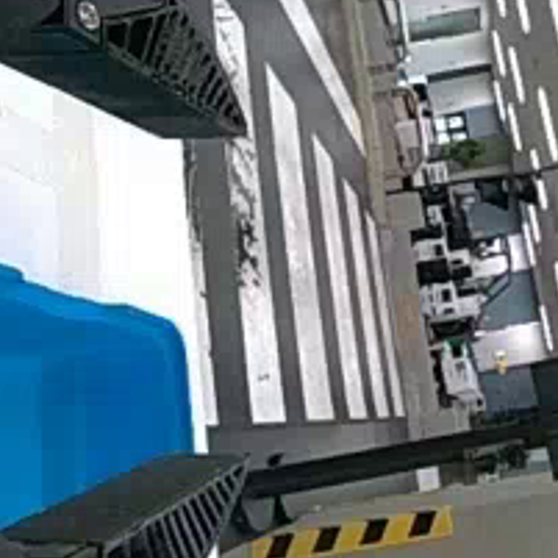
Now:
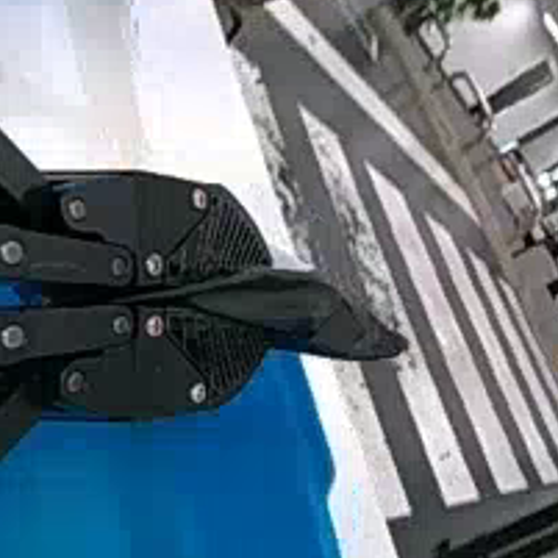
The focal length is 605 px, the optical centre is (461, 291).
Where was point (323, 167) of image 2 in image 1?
[220, 58]
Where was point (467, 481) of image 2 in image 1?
[278, 404]
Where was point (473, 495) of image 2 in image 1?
[280, 418]
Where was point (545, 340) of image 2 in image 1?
[392, 282]
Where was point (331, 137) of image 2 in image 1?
[238, 25]
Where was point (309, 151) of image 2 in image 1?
[211, 34]
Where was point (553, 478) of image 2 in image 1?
[360, 415]
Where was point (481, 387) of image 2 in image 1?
[317, 316]
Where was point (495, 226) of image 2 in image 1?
[378, 158]
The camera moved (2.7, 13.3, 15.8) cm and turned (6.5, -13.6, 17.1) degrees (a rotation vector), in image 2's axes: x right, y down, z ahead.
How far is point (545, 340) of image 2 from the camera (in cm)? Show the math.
In image 1: (392, 282)
Lens distortion: small
Corrected for the turn = (392, 282) rotated by (-6.5, 13.6, -17.1) degrees = (545, 350)
Shift in y = 350 - 340 = 10 px
Pixels from centre = 350 - 291 = 59 px
Depth = (focal length * move down - pixels from centre * move ahead) / shift = (605 * 13.3 - 59 * 15.8) / 10 = (8046.5 - 932.2) / 10 = 7114.3 / 10 = 711.4 cm
